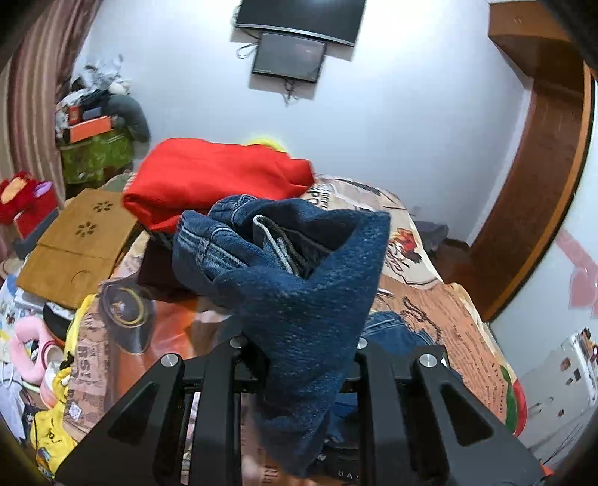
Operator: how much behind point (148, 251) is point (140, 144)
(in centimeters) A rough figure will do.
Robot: 98 cm.
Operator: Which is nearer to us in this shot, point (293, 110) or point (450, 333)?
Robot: Point (450, 333).
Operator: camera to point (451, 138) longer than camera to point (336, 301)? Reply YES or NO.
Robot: YES.
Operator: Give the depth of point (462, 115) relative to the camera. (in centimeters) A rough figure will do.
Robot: 120 cm.
